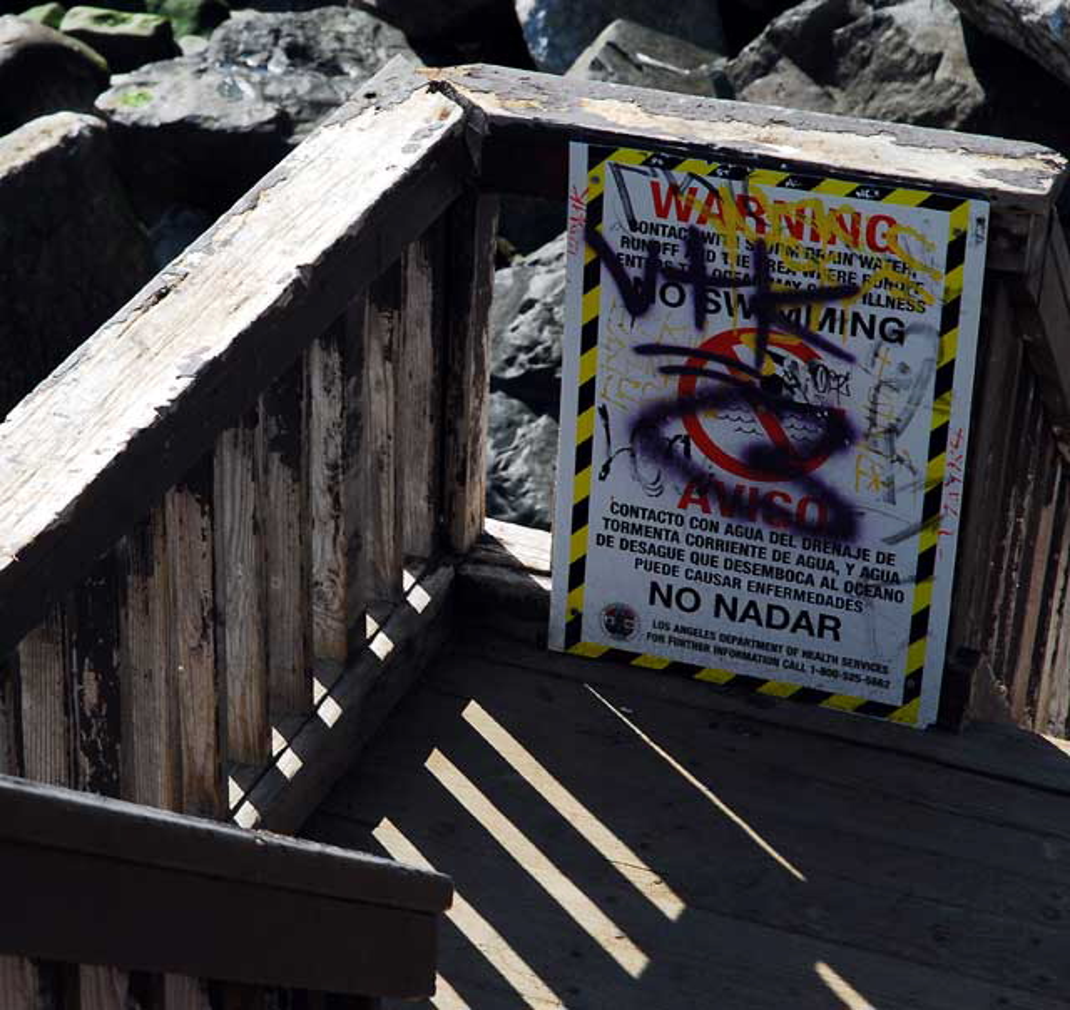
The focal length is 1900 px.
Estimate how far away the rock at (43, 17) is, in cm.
1284.4
